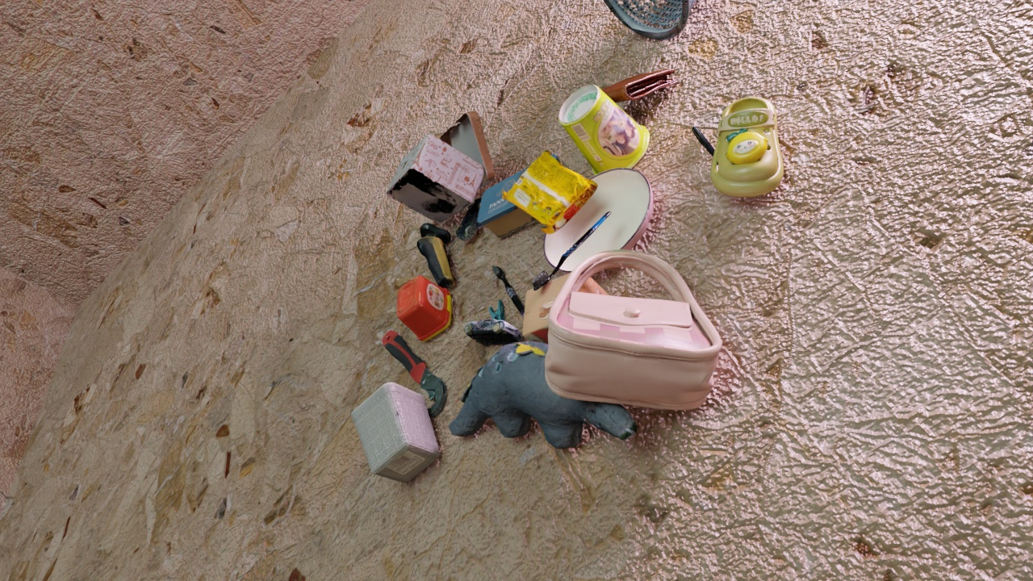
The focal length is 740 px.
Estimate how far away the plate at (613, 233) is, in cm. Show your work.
Edges: (643, 174), (562, 271)
Actual size ≈ 19.0 cm
Apparent size = √((643 - 562)² + (271 - 174)²) = 126 px
Distance from the camera = focal length × actual size / apparent size = 740 × 19.0 / 126 = 111.6 cm
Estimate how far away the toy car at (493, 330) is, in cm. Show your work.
Edges: (466, 333), (519, 331)
Actual size ≈ 8.2 cm
Apparent size = √((519 - 466)² + (333 - 331)²) = 53 px
Distance from the camera = focal length × actual size / apparent size = 740 × 8.2 / 53 = 114.5 cm
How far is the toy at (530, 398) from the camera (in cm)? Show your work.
Edges: (461, 400), (636, 423)
Actual size ≈ 22.8 cm
Apparent size = √((636 - 461)² + (423 - 400)²) = 177 px
Distance from the camera = focal length × actual size / apparent size = 740 × 22.8 / 177 = 95.3 cm
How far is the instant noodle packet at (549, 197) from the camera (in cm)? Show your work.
Edges: (525, 170), (576, 212)
Actual size ≈ 10.5 cm
Apparent size = √((576 - 525)² + (212 - 170)²) = 66 px
Distance from the camera = focal length × actual size / apparent size = 740 × 10.5 / 66 = 117.7 cm
